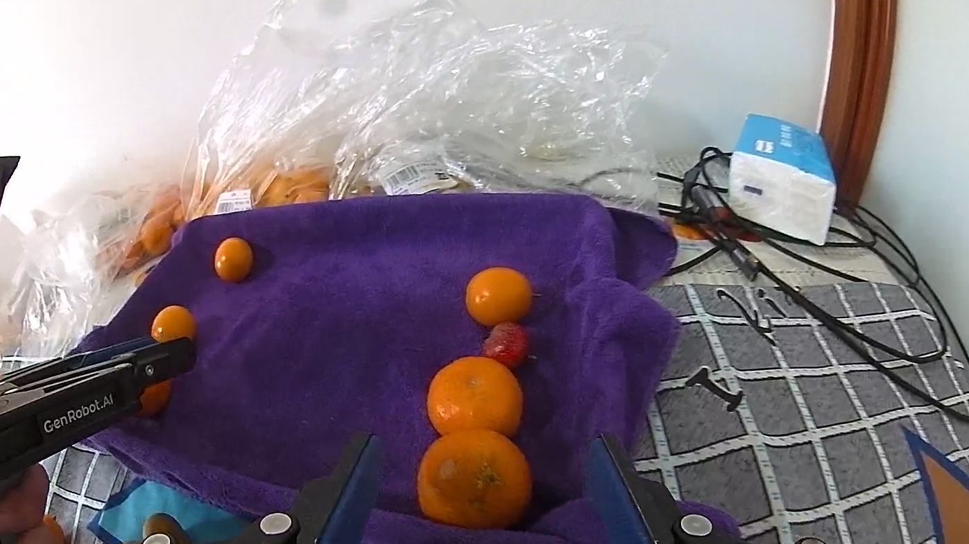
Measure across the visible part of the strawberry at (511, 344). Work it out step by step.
True size ≈ 1.9 cm
Endpoints: (490, 334), (528, 353)
Size in pixels = sqrt((528 - 490)^2 + (353 - 334)^2) = 42 px
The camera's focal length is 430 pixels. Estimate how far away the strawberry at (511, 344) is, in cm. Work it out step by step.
Distance from the camera = focal length * true size / size in pixels = 430 * 1.9 / 42 = 19.5 cm
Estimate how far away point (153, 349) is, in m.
0.158
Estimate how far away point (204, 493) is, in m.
0.146
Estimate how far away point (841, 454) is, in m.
0.147
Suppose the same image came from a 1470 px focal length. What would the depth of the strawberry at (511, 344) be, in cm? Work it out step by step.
Distance from the camera = focal length * true size / size in pixels = 1470 * 1.9 / 42 = 66.5 cm
